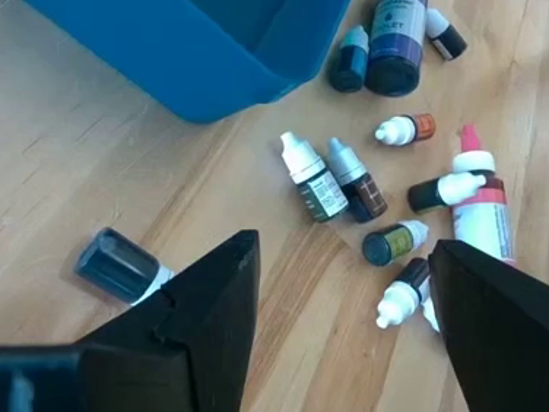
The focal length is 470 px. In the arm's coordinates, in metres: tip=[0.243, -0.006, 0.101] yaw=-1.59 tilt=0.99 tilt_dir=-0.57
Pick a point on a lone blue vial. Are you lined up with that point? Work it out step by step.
Lone blue vial: at (116, 263)
Going straight down, the gripper lands at: (157, 311)
Gap right in the picture ~ -0.024 m
Gap up in the picture ~ 0.013 m
Picture right, in the arm's axes = (cos(yaw), sin(yaw)) = (cos(-1.59), sin(-1.59)) = (-0.019, -1.000)
Picture up, in the arm's axes = (-sin(yaw), cos(yaw)) = (1.000, -0.019)
Move = gap right * picture right + gap up * picture up = -0.024 * (-0.019, -1.000) + 0.013 * (1.000, -0.019) = (0.013, 0.024) m
New position = tip + move = (0.243, -0.006) + (0.013, 0.024) = (0.256, 0.018) m
Length of the move = sqrt(0.013**2 + 0.024**2) = 0.027 m
Lined up (within 0.02 m)? 0.027 >= 0.02, so no
